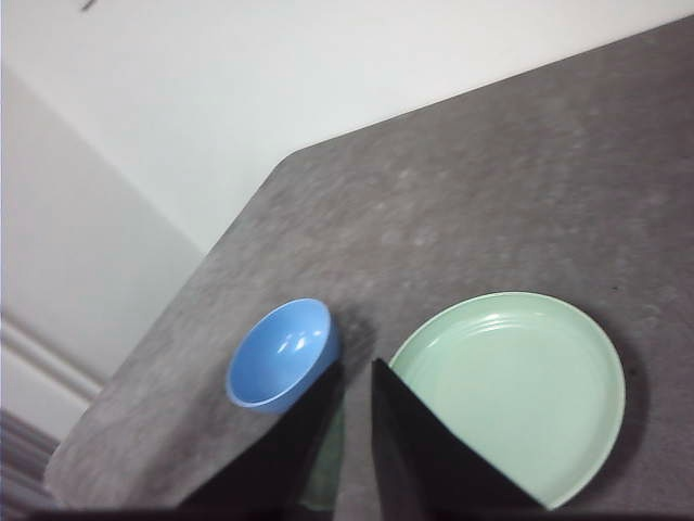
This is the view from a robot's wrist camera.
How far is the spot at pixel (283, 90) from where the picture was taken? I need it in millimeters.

about 970 mm

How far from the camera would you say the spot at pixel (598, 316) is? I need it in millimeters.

about 401 mm

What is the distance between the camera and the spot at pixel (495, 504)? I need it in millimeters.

about 66 mm

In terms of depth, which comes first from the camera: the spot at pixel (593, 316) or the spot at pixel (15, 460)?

the spot at pixel (593, 316)

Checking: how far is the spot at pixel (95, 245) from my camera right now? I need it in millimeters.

about 1380 mm

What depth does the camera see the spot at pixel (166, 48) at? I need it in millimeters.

about 998 mm

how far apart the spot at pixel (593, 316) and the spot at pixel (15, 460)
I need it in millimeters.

about 1453 mm

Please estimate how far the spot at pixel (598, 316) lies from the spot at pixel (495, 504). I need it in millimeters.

about 379 mm

